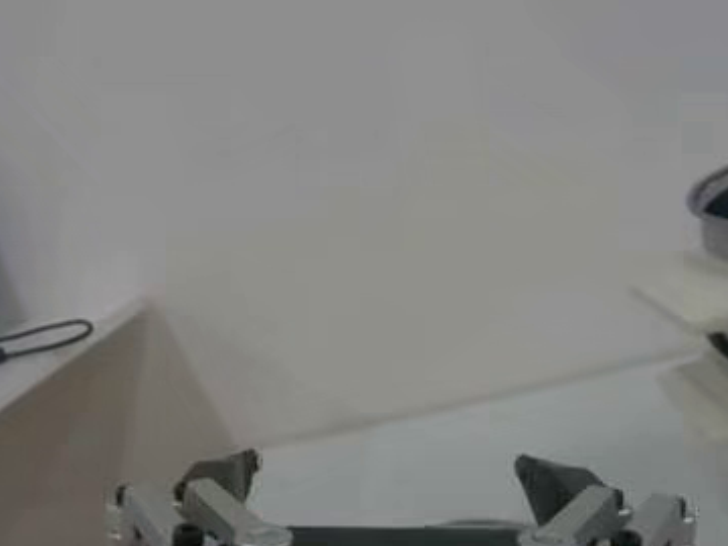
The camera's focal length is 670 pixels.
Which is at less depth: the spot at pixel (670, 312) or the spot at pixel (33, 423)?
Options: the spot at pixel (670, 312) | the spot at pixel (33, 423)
the spot at pixel (670, 312)
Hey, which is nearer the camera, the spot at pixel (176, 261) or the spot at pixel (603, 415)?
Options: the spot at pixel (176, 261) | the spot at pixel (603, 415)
the spot at pixel (603, 415)
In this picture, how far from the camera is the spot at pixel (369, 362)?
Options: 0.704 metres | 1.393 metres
0.704 metres
